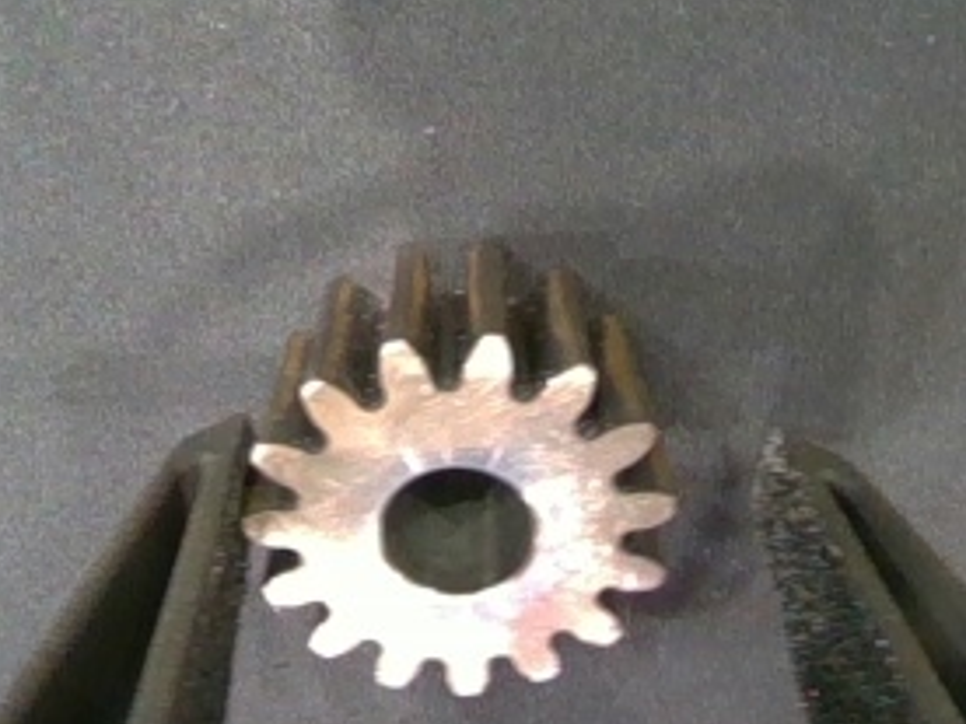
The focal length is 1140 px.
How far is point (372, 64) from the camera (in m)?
0.111
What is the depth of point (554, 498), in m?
0.112
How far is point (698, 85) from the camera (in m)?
0.112
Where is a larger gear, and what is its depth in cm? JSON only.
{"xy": [470, 428], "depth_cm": 10.8}
